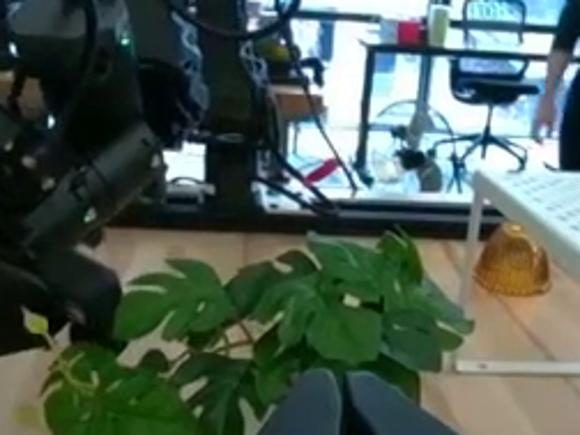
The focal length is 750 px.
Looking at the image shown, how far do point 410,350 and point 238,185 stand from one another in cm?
49.0

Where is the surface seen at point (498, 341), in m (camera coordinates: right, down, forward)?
(0.154, 0.092, 0.551)

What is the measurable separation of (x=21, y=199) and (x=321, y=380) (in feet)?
1.03

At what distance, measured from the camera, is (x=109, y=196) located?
42.3cm

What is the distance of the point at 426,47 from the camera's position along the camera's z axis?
3373 mm

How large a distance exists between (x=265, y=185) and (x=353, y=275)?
18.72 inches

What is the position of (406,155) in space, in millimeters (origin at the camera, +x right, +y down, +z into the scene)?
(512, -268, 3368)

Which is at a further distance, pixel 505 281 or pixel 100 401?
pixel 505 281

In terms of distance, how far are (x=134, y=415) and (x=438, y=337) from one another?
0.12 m

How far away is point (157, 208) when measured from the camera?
751 mm

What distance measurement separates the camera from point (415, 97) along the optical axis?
343.4cm

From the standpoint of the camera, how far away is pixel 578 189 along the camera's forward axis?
16.99 inches

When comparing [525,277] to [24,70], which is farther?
[525,277]

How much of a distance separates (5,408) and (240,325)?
17.3 cm

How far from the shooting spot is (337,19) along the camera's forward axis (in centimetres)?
338.5

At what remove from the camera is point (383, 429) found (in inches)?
3.27

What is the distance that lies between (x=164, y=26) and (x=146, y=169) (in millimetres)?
115

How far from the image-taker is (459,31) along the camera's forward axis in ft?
11.35

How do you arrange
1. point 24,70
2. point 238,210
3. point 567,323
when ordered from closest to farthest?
1. point 24,70
2. point 567,323
3. point 238,210

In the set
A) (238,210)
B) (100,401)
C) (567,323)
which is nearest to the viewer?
(100,401)

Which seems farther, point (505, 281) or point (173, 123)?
point (505, 281)

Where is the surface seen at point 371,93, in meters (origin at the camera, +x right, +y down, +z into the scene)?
(0.363, -0.547, 3.425)

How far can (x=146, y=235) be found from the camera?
28.72 inches
